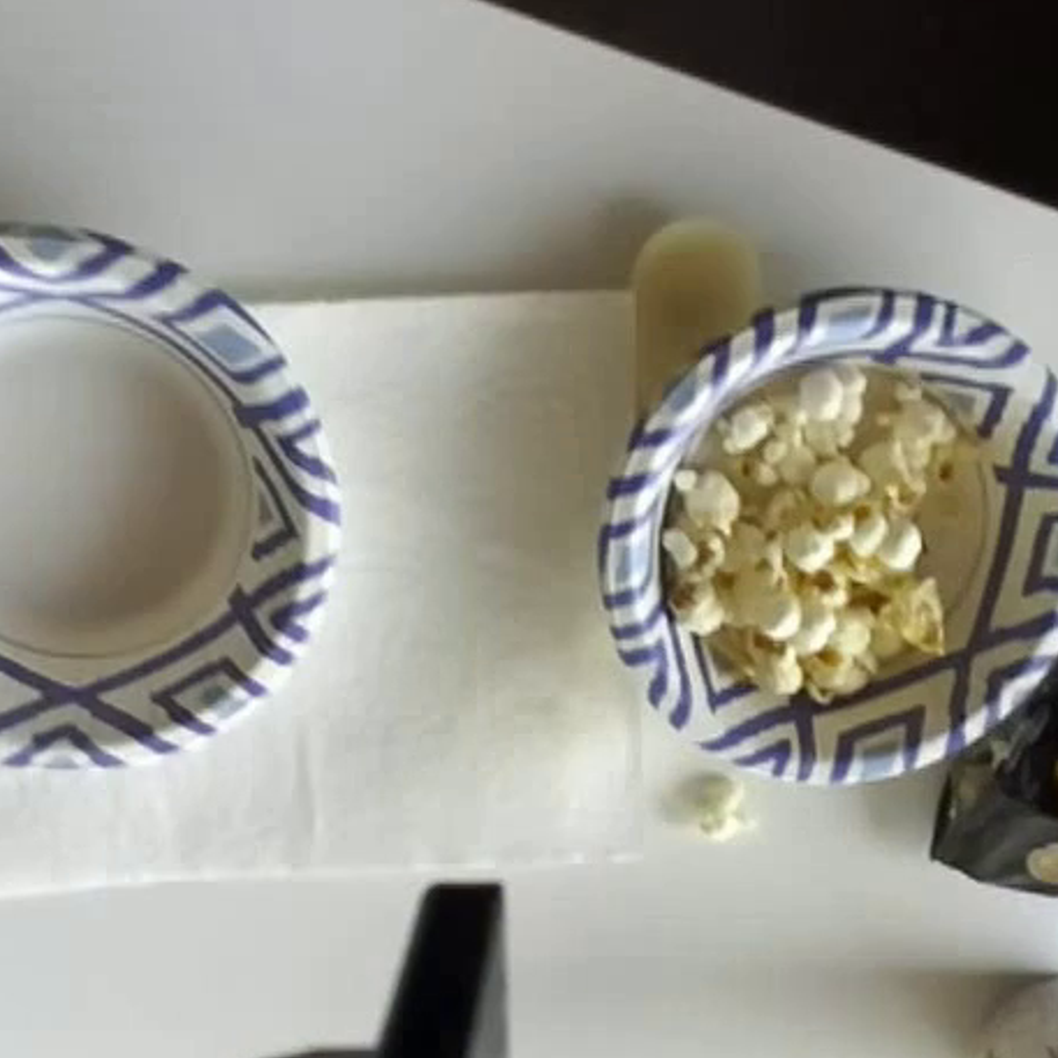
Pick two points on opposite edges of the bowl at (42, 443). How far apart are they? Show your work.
True span: about 14.6 cm
Edge pixels: (15, 224), (86, 766)
Span in pixels = sqrt((86 - 15)^2 + (766 - 224)^2) = 547 px
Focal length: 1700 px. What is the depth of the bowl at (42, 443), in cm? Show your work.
Distance from the camera = focal length * true span / span in pixels = 1700 * 14.6 / 547 = 45.4 cm
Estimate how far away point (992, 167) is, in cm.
126.8
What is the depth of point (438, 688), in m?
0.52
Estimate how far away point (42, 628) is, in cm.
49.9
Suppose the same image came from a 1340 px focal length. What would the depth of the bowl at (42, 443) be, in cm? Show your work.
Distance from the camera = focal length * true span / span in pixels = 1340 * 14.6 / 547 = 35.8 cm
